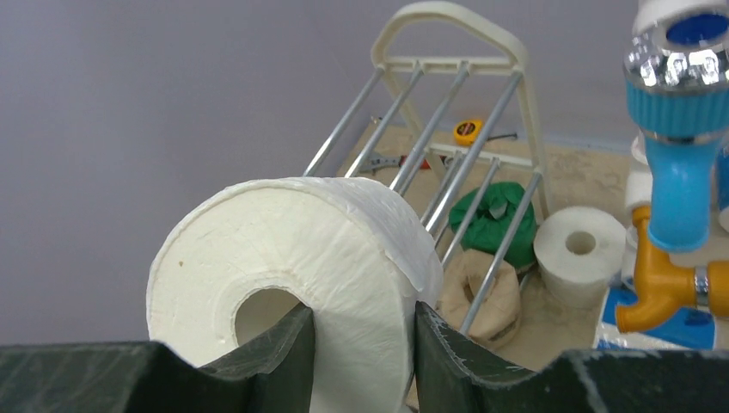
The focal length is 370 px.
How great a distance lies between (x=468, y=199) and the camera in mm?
544

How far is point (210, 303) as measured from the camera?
14.2 cm

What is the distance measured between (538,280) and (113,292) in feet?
2.357

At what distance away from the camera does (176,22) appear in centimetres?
61.5

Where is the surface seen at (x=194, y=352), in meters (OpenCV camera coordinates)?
(-0.070, 0.056, 0.147)

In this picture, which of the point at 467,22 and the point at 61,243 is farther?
the point at 61,243

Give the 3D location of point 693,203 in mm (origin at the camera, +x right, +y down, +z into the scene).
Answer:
(125, -3, 143)

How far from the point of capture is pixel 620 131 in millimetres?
613

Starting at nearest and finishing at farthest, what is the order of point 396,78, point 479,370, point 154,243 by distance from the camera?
point 479,370 < point 396,78 < point 154,243

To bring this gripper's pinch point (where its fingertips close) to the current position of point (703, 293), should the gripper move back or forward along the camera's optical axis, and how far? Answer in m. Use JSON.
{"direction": "forward", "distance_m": 0.090}

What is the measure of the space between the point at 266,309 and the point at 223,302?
0.016 metres

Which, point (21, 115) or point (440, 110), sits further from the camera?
point (21, 115)

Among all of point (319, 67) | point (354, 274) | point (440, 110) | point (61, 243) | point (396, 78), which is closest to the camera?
point (354, 274)

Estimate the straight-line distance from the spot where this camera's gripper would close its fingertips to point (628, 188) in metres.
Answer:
0.268

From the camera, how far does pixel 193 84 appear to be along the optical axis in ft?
2.161

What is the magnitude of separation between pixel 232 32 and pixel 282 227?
68.6 centimetres

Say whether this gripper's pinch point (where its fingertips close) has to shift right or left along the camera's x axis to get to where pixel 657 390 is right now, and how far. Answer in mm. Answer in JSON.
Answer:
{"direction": "right", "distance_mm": 26}

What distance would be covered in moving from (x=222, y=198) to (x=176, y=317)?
0.175 ft

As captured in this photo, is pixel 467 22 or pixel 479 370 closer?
pixel 479 370

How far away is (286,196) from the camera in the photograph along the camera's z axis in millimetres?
129

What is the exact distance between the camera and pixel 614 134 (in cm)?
62.6

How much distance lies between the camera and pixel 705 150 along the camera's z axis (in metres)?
0.134

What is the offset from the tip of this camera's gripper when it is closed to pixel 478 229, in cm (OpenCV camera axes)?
(15.0, -1.2, 36.7)

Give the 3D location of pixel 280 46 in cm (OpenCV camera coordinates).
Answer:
(-18.6, -33.8, 76.3)

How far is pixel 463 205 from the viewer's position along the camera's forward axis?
542 mm

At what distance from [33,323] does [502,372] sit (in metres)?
0.758

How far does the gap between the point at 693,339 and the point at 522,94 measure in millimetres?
309
